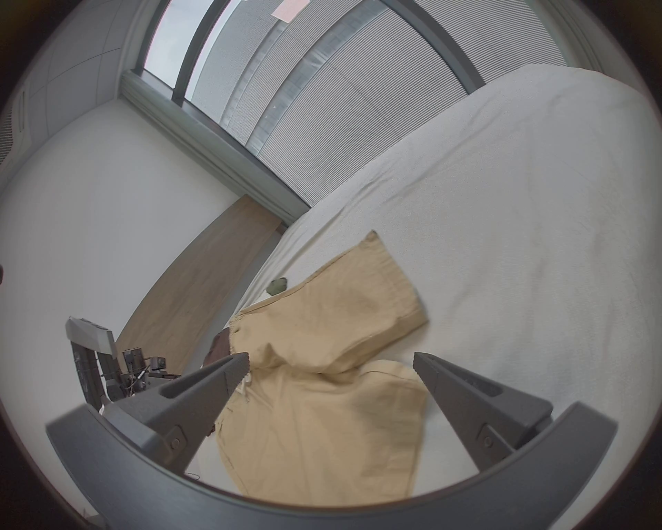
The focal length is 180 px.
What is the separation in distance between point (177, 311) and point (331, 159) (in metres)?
1.327

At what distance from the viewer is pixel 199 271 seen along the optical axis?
0.934 meters

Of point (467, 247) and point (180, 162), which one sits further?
point (180, 162)

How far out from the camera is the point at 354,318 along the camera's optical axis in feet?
0.785

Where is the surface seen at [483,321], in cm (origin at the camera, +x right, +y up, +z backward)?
(12.7, -4.5, -11.6)

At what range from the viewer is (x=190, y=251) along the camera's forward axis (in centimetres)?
93.6

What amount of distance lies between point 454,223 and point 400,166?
38.1 cm

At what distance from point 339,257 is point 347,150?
97.4 centimetres

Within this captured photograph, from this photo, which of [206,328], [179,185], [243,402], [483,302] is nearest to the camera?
[483,302]

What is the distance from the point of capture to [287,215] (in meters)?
1.395

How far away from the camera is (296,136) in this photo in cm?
104.0

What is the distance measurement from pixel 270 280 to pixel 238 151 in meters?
1.058

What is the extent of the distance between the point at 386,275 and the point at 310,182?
4.052ft

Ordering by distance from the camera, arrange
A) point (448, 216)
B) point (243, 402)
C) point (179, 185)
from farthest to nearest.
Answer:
point (179, 185) → point (243, 402) → point (448, 216)

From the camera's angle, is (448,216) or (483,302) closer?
(483,302)

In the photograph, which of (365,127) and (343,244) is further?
(365,127)

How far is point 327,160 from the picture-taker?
111.6 cm

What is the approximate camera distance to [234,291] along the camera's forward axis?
1.046m

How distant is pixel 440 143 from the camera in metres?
0.384

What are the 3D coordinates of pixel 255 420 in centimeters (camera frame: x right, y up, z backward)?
(-13.3, -27.5, -24.3)

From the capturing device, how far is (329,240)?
1.714 feet

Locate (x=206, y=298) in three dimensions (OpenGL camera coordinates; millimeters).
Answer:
(-724, -188, -909)

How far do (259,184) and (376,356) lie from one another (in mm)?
1386
